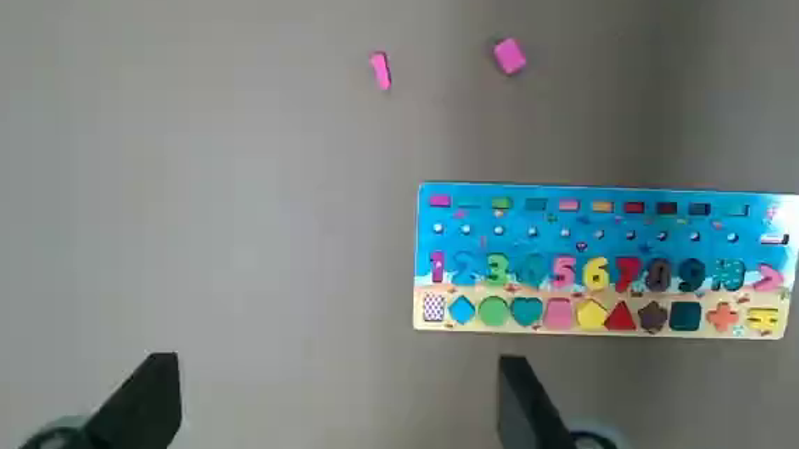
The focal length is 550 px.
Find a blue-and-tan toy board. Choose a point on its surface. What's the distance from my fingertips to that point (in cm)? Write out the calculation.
Where the fingertips would meet: at (342, 364), depth ≈ 15.6 cm
Blue-and-tan toy board: at (513, 257), depth ≈ 63.4 cm
Forward = object depth - fingertip depth = 63.4 - 15.6 = 47.8 cm
Right of the fingertips ≈ 17.5 cm
Down from the fingertips ≈ 3.1 cm
Distance = √(forward² + right² + down²) = √(47.8² + 17.5² + 3.1²) = 51.0 cm
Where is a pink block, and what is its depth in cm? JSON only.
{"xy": [506, 52], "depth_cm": 58.4}
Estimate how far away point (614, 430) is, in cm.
67.4
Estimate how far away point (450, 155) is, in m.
0.617
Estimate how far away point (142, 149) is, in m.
0.620
